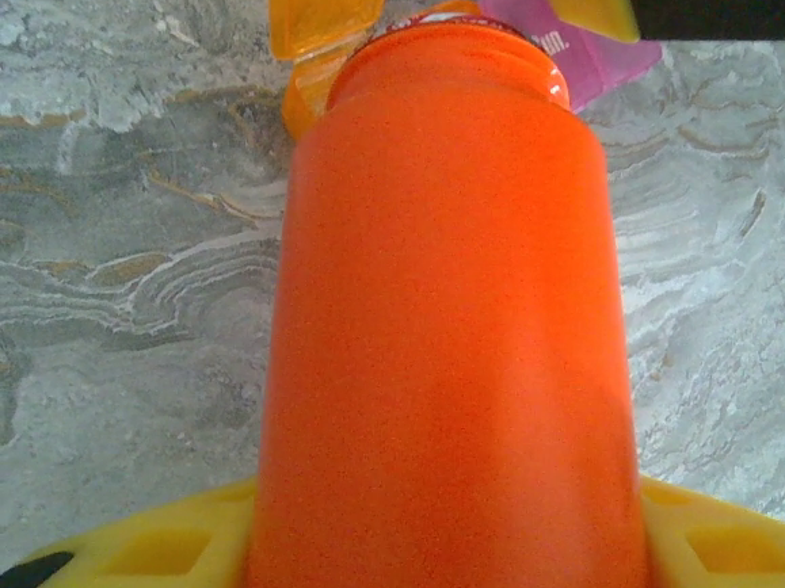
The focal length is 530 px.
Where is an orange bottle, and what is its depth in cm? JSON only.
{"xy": [448, 317], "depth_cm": 5.8}
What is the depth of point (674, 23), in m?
0.113
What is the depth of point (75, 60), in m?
0.119
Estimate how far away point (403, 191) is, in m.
0.063
